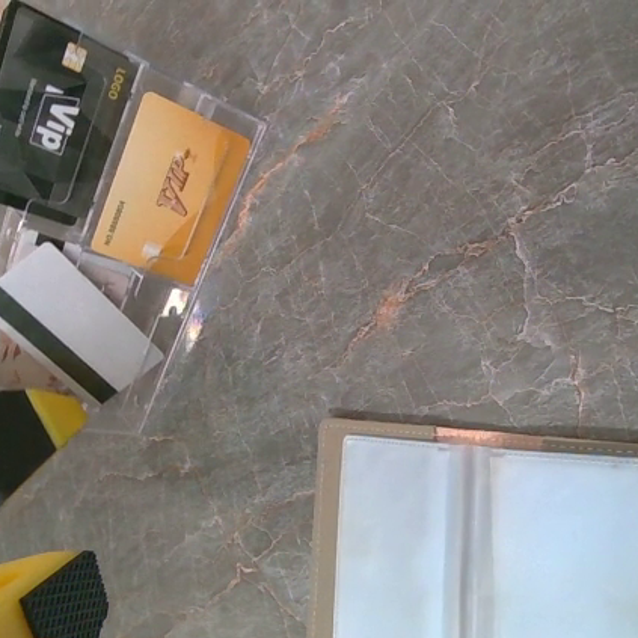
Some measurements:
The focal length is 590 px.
If I want to set a napkin beside the white card @ (64, 325) on the side away from the orange card @ (171, 181), which side of the white card @ (64, 325) is that in the image, left or right?
Answer: left
In the camera image, which side of the white card @ (64, 325), left or right, is the one nearer the gripper?
Answer: right
Which way should the card holder @ (503, 573) slide to get closer to the centre of the photo, left or right?
Answer: left
